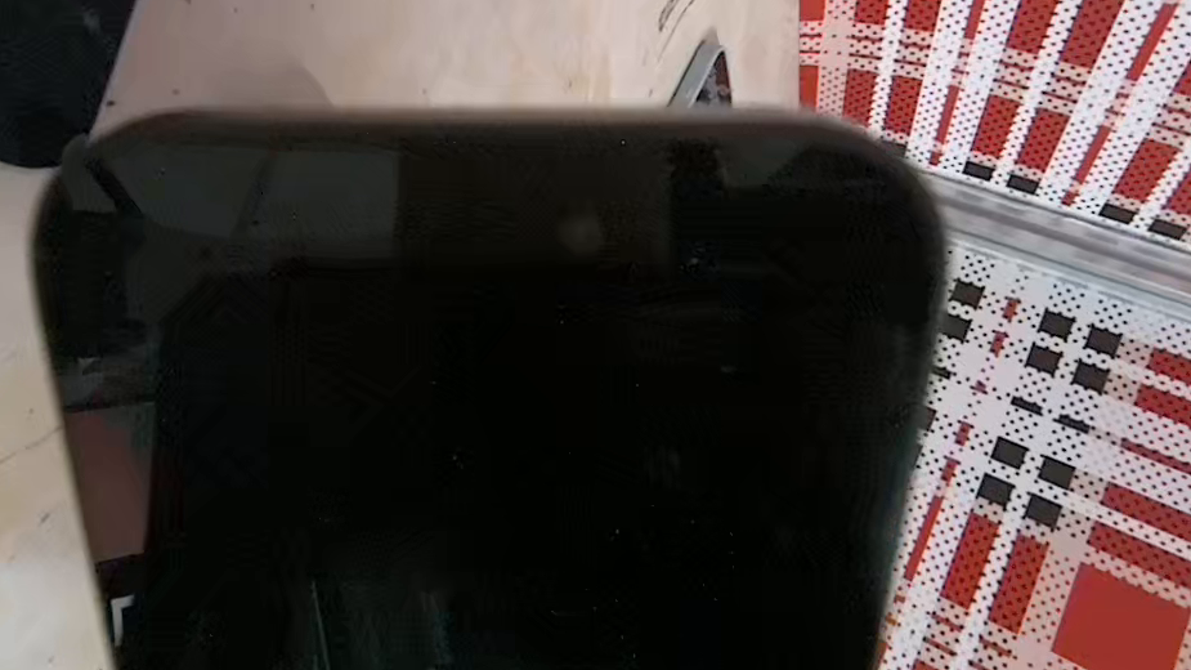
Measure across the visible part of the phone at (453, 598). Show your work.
True span ≈ 6.6 cm
Edges: (104, 600), (885, 596)
Apparent span = √((885 − 104)² + (600 − 596)²) = 781 px
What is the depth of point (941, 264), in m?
0.064
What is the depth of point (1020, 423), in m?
0.685
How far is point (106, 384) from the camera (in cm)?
6.9
